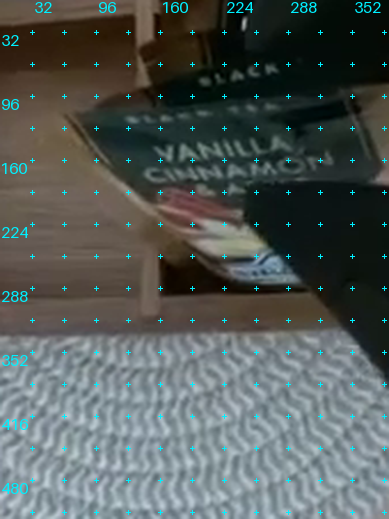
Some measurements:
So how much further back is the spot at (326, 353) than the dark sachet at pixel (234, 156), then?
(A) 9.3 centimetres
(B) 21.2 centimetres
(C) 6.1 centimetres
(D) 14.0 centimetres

(A)

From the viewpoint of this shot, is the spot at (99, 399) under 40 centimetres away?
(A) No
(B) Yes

(B)

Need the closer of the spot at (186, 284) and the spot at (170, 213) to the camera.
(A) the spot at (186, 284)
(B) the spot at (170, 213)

(B)

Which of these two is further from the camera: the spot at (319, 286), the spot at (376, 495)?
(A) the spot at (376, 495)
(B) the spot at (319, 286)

(A)

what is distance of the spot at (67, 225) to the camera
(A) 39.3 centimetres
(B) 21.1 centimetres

(B)

